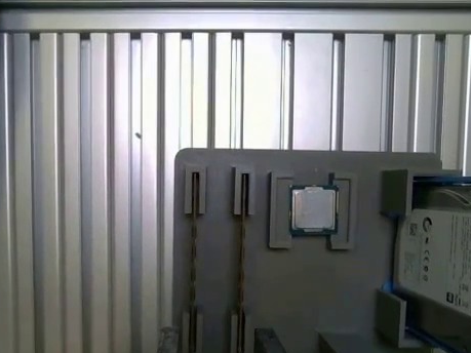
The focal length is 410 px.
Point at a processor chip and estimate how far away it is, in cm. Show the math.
Position in the image: (314, 203)
Opposite edges: (314, 186), (314, 234)
Size in the image = 234 - 186 = 48 px
Real size ≈ 3.6 cm
Distance = focal length · real size / size in the image = 410 · 3.6 / 48 = 30.8 cm
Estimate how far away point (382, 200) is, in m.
0.311
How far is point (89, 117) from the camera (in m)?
0.321
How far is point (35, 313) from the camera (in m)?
0.330
